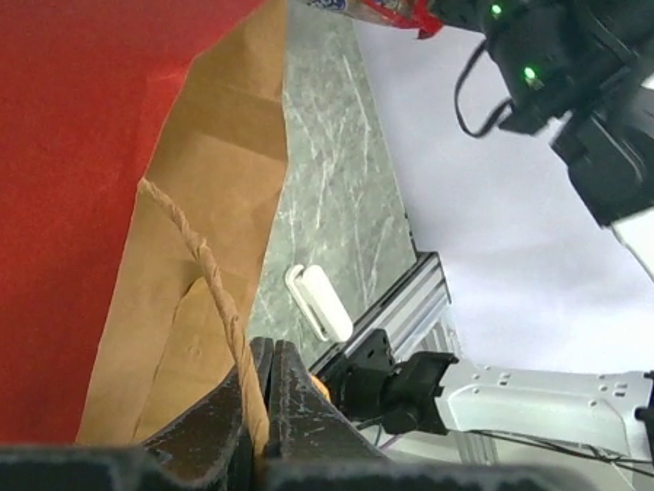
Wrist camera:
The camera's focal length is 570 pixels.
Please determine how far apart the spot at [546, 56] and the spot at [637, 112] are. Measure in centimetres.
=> 6.6 centimeters.
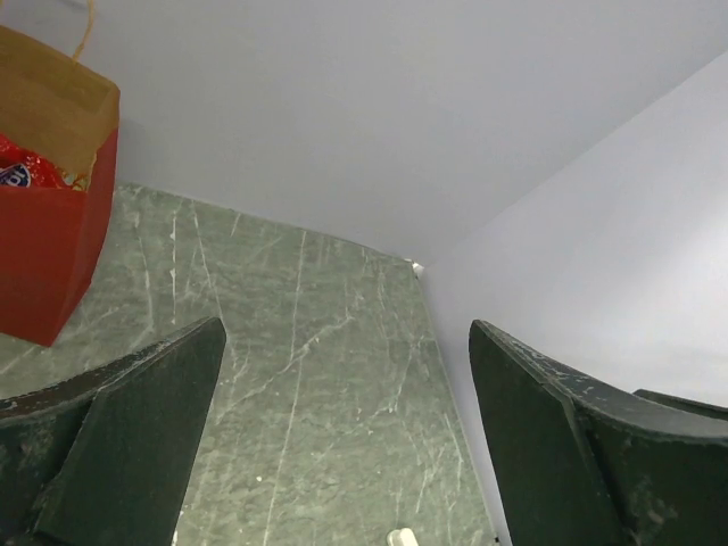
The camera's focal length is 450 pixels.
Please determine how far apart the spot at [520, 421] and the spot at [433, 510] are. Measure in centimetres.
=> 79.2 centimeters.
